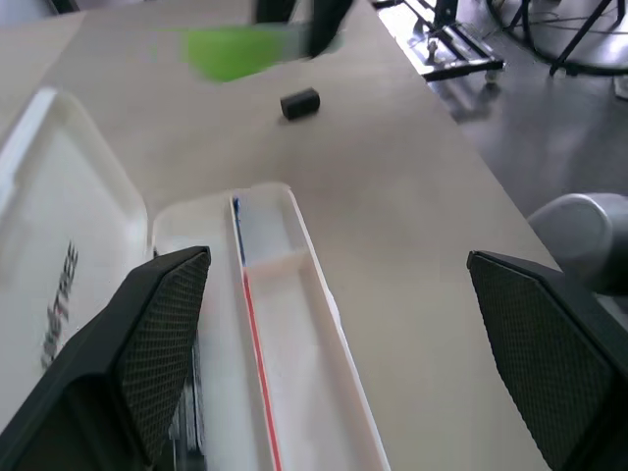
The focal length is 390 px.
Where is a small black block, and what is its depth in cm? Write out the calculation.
Pixel: (299, 103)
Edge pixels: (282, 110), (319, 98)
Span in pixels = √((319 − 282)² + (110 − 98)²) = 39 px
Physical span ≈ 3.2 cm
Depth = focal length × physical span ÷ span in pixels = 390 × 3.2 ÷ 39 = 32.0 cm
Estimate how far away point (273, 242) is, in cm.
22.8
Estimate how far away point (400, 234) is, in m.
0.23
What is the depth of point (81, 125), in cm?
19.1
